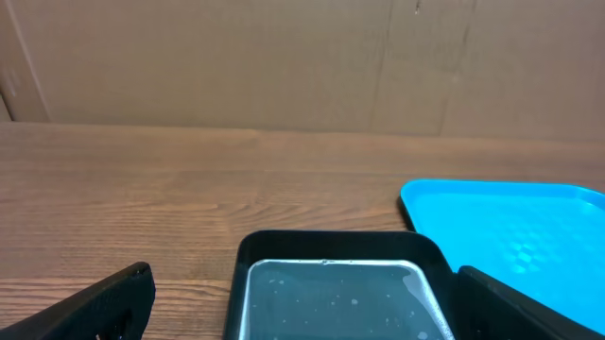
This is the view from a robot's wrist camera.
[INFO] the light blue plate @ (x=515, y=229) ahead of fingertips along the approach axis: 23.4 centimeters.
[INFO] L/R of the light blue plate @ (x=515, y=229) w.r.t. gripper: Right.
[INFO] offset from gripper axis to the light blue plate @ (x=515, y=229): Right: 26.1 centimeters, down: 15.8 centimeters.
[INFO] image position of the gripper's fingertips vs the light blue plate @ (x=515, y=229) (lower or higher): Lower.
